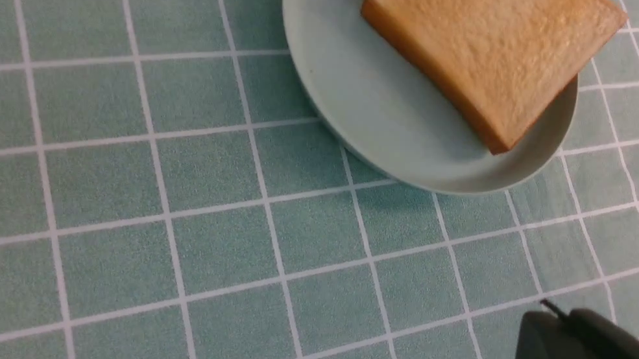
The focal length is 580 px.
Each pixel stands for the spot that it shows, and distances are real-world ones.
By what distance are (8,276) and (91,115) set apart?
85mm

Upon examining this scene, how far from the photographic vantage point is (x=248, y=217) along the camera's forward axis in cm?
30.8

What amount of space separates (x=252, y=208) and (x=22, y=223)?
0.107 metres

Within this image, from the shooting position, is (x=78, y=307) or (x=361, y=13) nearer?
(x=78, y=307)

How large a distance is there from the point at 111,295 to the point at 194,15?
0.521 feet

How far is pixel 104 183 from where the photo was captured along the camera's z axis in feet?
0.929

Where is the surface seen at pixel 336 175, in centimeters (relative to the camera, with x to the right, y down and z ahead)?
(1.0, -0.2, 33.6)

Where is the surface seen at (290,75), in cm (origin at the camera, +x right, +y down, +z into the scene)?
(-1.7, -6.1, 34.5)

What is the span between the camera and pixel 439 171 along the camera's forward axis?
1.147 feet

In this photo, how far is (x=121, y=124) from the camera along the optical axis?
0.978 ft

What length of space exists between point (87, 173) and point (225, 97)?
0.084 meters

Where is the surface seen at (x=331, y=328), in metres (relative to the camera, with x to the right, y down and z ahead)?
(0.006, 0.079, 0.306)

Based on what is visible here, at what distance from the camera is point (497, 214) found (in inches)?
14.53

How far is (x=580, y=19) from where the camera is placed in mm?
403

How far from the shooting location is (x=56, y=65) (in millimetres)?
294

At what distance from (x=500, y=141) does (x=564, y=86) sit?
65 millimetres

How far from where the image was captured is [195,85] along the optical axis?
32.0cm

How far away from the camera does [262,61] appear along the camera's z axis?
0.340 m

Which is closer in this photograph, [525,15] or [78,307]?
[78,307]

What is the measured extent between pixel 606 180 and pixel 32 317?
37.0cm

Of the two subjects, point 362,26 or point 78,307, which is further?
point 362,26
